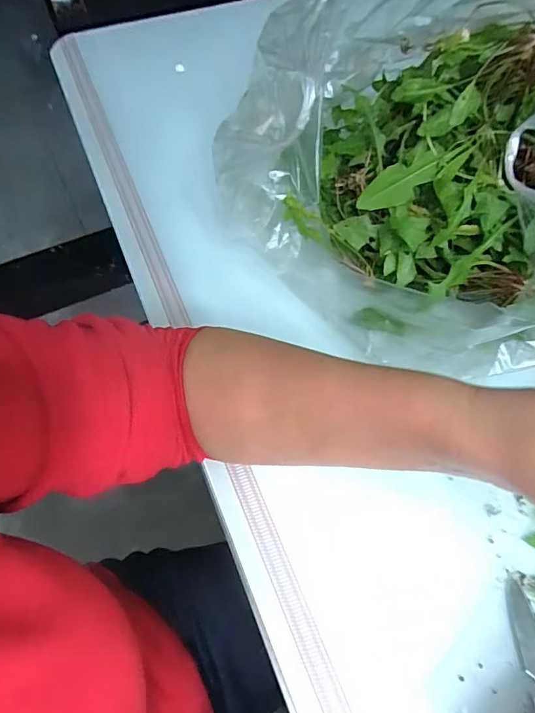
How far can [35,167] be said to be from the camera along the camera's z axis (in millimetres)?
1995

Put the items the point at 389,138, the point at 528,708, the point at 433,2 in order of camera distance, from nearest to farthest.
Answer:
the point at 528,708
the point at 433,2
the point at 389,138

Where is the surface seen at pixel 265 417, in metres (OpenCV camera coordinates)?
(0.003, 0.037, 0.252)

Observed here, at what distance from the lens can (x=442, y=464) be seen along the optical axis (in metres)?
0.196

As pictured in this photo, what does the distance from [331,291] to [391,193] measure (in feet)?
0.306

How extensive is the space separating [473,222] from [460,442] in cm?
22.7

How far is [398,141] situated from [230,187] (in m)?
0.153

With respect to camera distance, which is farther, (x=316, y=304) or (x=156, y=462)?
(x=316, y=304)

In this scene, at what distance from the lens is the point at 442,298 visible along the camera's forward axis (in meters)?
0.355

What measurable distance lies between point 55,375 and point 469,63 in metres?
0.389

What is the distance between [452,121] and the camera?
0.351 metres

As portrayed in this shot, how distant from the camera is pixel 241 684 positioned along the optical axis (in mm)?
394

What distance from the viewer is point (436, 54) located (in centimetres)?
37.7

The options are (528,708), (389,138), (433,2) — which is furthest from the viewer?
(389,138)

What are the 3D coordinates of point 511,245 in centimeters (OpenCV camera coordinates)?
(19.1, -8.2, 33.3)

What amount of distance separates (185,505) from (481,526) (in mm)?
855

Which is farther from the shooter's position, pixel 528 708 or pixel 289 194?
pixel 289 194

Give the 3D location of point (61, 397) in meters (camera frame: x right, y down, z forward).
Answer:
(-0.094, 0.024, 0.236)

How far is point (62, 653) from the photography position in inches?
7.93

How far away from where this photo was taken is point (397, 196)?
359 mm

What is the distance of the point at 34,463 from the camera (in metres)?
0.234

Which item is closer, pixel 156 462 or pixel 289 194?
pixel 156 462

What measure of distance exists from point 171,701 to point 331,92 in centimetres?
52.7
